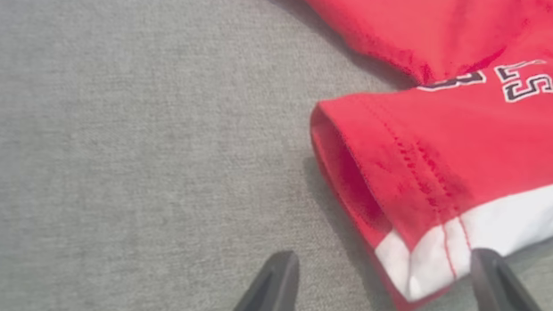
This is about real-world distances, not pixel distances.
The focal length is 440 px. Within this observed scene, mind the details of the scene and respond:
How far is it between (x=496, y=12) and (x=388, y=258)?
154mm

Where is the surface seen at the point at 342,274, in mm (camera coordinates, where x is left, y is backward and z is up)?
(-20, -138, -38)

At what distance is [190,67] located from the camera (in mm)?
191

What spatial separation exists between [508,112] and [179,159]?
118mm

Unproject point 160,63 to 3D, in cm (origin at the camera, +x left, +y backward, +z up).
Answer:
(4.2, -19.1, 3.4)

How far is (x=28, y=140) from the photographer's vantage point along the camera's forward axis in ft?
0.536

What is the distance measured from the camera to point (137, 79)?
0.185m

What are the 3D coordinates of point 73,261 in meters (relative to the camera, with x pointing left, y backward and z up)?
(0.057, -0.138, -0.031)

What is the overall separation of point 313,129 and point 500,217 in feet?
0.215

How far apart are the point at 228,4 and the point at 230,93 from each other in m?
0.058

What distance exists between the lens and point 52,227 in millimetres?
144

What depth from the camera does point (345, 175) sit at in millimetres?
139

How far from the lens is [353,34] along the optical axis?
0.198 m

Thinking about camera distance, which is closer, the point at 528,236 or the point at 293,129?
the point at 528,236

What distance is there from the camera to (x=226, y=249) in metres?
0.142

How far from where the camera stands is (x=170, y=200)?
5.97 inches

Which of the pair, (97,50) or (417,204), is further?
(97,50)

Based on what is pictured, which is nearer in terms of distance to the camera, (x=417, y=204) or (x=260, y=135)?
(x=417, y=204)

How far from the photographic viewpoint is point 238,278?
0.136 meters

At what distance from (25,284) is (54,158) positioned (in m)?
0.043

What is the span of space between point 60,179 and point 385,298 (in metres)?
0.108
